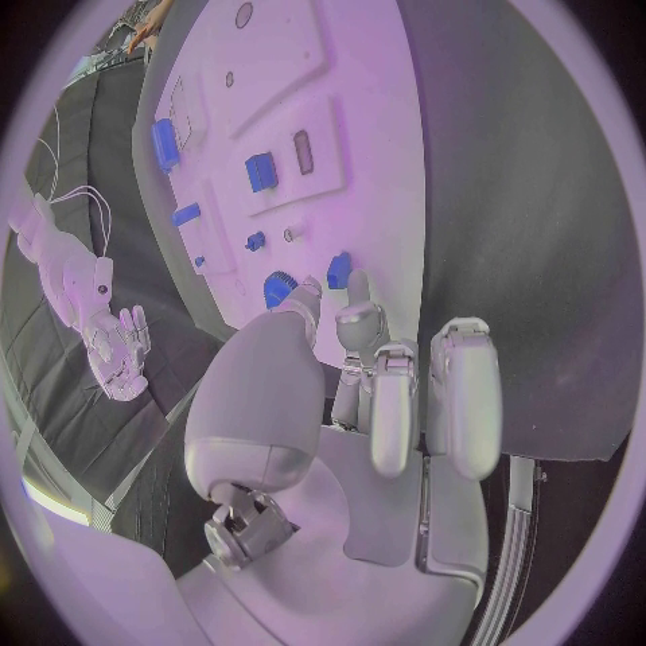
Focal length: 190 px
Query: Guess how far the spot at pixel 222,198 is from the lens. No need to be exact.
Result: approx. 18 cm
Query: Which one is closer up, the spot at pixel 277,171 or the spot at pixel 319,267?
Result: the spot at pixel 277,171
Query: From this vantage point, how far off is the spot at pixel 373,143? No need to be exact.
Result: approx. 9 cm
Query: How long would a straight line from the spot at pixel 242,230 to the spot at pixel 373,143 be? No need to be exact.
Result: approx. 17 cm
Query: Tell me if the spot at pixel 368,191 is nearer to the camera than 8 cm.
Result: no
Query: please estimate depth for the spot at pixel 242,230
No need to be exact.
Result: approx. 19 cm
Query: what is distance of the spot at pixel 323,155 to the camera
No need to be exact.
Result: approx. 10 cm
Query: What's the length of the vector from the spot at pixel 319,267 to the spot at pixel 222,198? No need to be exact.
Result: approx. 14 cm
